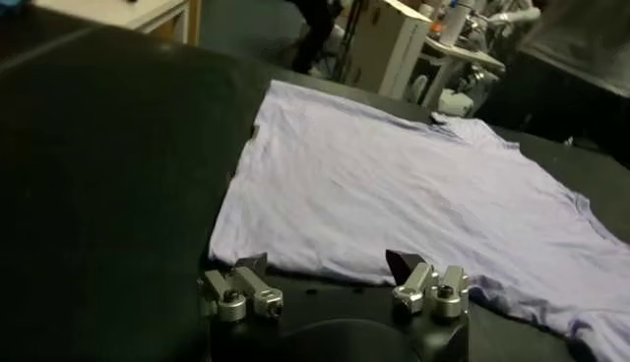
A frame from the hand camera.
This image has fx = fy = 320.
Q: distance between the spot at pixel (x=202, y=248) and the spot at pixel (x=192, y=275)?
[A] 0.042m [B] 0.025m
B
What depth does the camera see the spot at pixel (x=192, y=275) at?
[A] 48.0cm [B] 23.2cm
B
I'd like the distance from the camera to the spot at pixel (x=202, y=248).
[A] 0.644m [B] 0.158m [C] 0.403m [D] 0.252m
D
